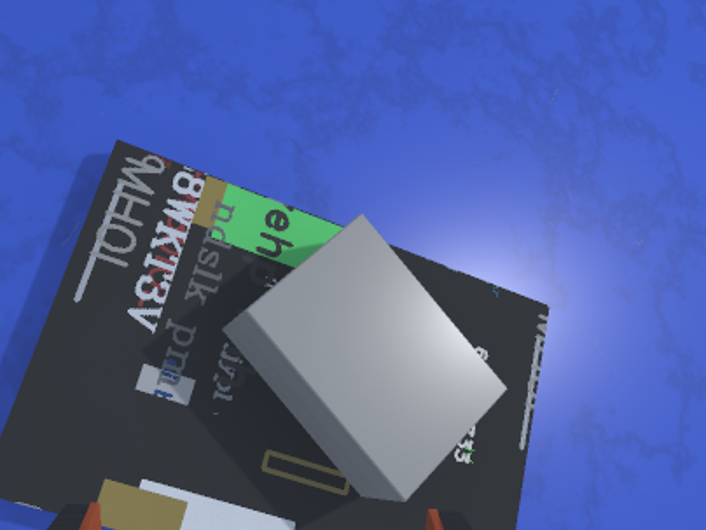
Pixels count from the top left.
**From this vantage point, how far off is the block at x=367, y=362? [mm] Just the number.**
209

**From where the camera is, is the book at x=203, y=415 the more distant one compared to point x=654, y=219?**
No.

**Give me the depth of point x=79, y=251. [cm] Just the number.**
22

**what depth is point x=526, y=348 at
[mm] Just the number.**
272

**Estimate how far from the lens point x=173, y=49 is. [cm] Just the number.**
26

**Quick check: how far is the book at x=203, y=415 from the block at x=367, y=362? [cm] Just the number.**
6

